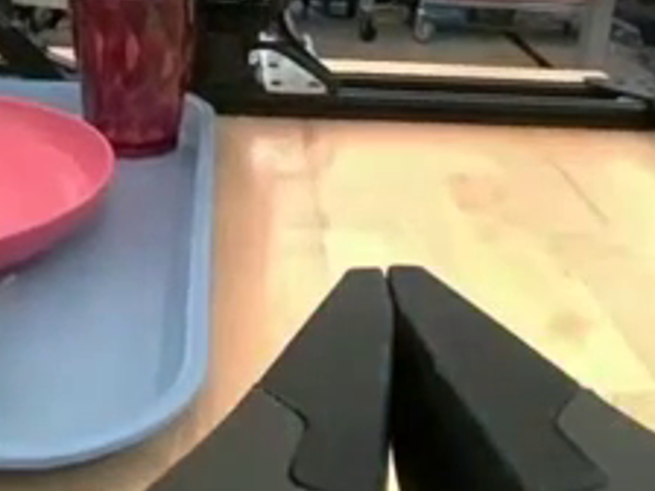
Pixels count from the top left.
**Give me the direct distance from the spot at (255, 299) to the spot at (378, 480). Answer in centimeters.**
Roughly 42.1 centimeters in a straight line.

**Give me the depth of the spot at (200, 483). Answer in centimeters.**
6.1 centimeters, roughly.

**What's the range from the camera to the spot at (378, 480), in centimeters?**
Roughly 6.4 centimeters from the viewpoint.

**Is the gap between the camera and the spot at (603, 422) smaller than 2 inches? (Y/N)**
N

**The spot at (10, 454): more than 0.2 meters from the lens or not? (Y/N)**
Y

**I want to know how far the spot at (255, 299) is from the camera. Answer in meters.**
Close to 0.483 meters.

